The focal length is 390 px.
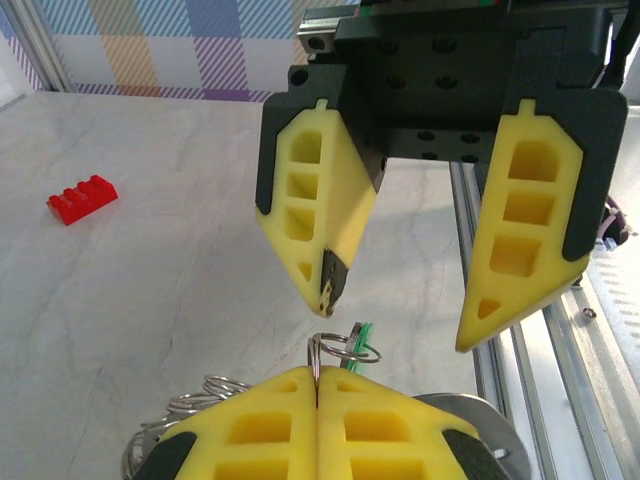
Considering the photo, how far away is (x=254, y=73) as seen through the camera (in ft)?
2.26

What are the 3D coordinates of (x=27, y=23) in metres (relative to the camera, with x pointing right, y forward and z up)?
(-0.493, 0.669, 0.374)

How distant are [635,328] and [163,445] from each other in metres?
0.38

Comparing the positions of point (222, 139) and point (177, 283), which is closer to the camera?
point (177, 283)

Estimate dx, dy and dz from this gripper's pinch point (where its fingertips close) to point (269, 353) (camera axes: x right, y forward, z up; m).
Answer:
(-0.036, 0.212, -0.052)

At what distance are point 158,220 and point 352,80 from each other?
0.35 meters

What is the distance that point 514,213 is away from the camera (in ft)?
0.33

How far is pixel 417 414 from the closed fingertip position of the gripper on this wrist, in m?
0.03

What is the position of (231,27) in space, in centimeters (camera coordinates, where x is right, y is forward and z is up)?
(-13.6, 64.2, 35.2)

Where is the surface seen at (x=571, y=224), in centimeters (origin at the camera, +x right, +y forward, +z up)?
(6.0, 9.1, 0.4)

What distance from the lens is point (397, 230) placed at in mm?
405

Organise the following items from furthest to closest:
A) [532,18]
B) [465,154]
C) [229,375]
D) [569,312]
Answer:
[569,312] → [229,375] → [465,154] → [532,18]

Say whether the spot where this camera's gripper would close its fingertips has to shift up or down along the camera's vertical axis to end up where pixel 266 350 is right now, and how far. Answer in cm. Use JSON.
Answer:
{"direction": "down", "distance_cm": 5.0}

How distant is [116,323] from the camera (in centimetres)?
32.8

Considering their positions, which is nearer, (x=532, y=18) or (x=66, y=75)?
(x=532, y=18)

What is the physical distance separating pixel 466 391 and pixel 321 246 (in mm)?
221

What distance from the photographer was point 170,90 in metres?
0.74

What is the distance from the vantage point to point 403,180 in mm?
469

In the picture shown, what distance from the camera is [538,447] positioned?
252mm

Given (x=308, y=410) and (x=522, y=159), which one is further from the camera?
(x=522, y=159)

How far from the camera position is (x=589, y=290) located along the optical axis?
13.43 inches

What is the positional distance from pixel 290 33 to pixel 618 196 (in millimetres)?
514

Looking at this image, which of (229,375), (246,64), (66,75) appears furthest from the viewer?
(66,75)

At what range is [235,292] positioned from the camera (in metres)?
0.35

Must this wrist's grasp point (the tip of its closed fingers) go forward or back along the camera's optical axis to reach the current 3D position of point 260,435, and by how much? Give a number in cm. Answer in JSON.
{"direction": "back", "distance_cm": 2.0}

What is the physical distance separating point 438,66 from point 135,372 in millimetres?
291

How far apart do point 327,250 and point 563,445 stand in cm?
24.3
